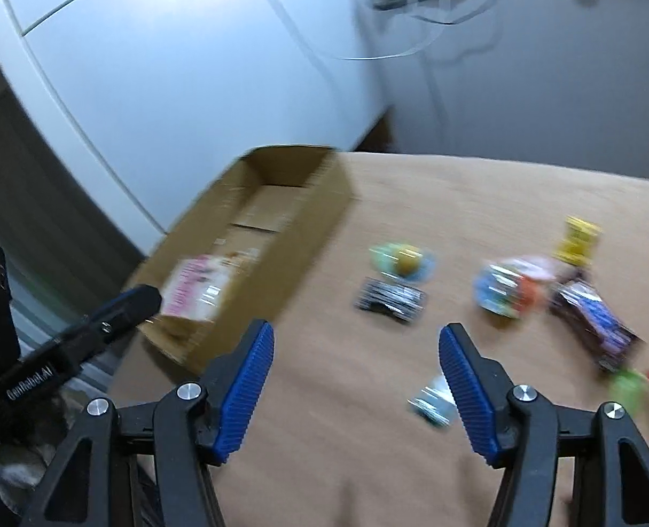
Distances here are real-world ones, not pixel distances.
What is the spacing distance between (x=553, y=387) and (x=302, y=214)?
0.802 feet

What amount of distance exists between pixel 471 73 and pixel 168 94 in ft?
1.947

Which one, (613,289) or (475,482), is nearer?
(475,482)

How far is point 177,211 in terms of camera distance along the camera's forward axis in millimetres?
416

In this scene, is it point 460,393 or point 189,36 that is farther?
point 189,36

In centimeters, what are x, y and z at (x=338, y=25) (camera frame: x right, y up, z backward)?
(1.8, 48.8, -54.9)

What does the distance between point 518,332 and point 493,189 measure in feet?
0.501

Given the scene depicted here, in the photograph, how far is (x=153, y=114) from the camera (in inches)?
13.74

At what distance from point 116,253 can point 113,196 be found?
0.550 ft

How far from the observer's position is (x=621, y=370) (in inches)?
5.71

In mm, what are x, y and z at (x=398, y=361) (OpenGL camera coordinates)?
(53, -72, -229)

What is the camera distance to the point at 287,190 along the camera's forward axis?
16.43 inches

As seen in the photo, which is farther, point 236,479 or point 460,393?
point 236,479

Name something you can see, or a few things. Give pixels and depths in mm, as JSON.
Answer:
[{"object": "small teal wrapper", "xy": [431, 403], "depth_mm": 198}, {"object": "small yellow packet", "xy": [578, 237], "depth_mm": 207}, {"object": "dark bar", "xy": [594, 325], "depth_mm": 159}, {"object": "blue-and-orange packet", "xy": [503, 288], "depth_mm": 210}, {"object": "green wrapper", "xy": [405, 259], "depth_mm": 266}, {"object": "black wrapped sweet", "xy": [391, 301], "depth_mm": 253}]

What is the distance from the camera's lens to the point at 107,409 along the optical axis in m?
0.066

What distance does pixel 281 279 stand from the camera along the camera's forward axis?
291 mm

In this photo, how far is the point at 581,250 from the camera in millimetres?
205

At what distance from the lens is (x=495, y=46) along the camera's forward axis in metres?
0.487
